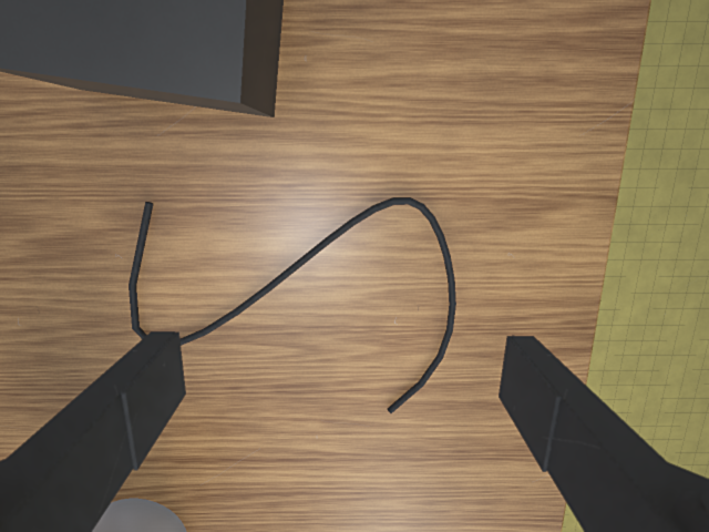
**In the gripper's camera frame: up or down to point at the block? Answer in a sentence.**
In this camera frame, the fingers aim at the block once they move up.

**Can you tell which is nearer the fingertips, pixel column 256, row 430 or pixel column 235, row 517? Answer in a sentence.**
Given pixel column 256, row 430 and pixel column 235, row 517, the closer one to the gripper is pixel column 256, row 430.

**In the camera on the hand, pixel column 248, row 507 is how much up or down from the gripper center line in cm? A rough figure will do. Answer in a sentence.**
The TCP, moving up or down in the tool frame to center on pixel column 248, row 507, needs to go 13cm down.

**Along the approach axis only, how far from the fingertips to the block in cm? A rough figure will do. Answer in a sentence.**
The approach depth from the fingertips to the block is about 4cm.

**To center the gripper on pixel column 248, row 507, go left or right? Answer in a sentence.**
With respect to the fingers, pixel column 248, row 507 is located on the left.

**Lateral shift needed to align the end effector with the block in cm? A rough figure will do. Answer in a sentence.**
Seen from the wrist camera, the block is offset from the fingertips by 5cm left.

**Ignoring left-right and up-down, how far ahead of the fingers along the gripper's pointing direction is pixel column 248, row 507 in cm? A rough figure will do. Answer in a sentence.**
Along the gripper's pointing direction, pixel column 248, row 507 lies ahead of the fingertips by 8cm.

